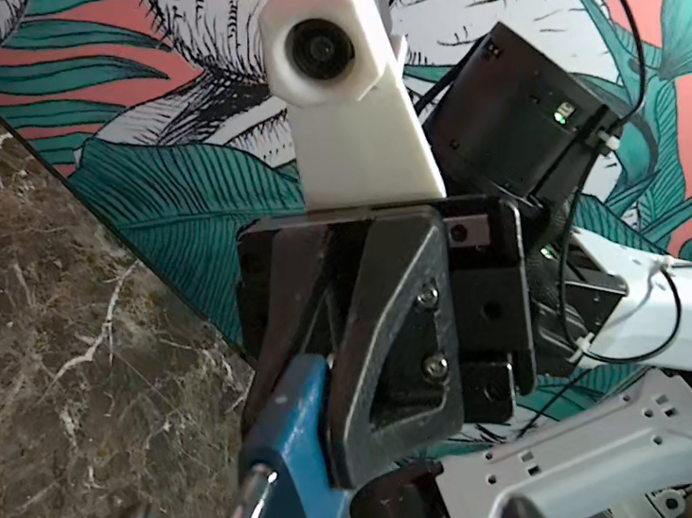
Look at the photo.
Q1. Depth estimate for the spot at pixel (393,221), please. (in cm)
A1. 20.2 cm.

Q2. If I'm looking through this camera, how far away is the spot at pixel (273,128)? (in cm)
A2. 70.2 cm.

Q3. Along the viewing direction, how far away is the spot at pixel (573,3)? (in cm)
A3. 64.4 cm.

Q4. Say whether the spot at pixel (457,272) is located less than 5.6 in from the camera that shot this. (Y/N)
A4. N.

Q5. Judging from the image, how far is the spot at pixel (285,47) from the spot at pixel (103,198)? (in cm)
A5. 61.4 cm.

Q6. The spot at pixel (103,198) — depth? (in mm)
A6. 737 mm.

